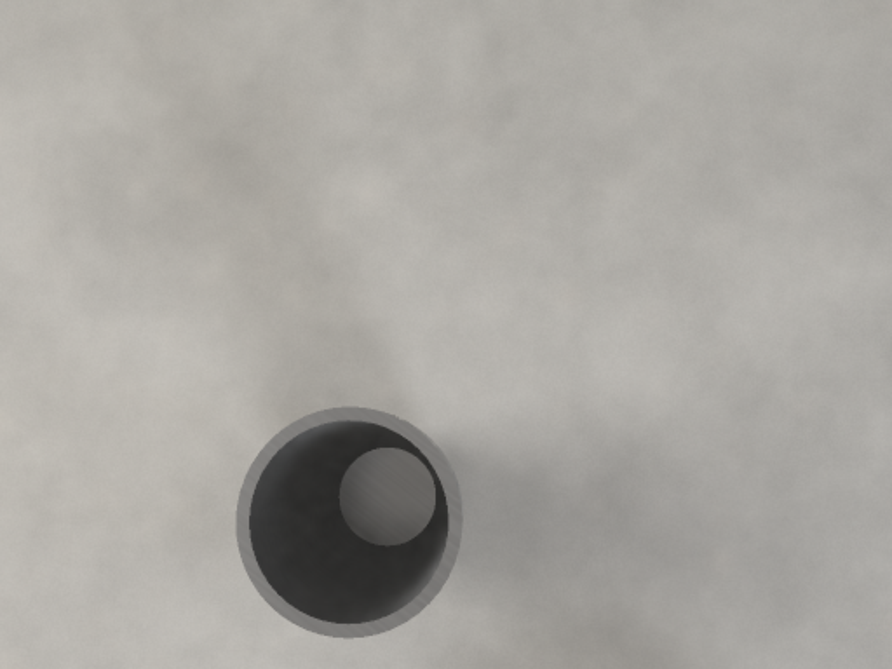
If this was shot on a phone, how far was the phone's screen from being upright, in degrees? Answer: 83
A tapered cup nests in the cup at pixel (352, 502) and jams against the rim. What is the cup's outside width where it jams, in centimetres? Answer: 5.4
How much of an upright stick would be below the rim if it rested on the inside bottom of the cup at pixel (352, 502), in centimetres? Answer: 9.4
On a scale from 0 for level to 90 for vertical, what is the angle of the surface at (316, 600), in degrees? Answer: 88
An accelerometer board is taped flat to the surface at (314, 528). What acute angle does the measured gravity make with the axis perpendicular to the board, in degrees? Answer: 83
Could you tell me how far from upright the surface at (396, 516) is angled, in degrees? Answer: 90
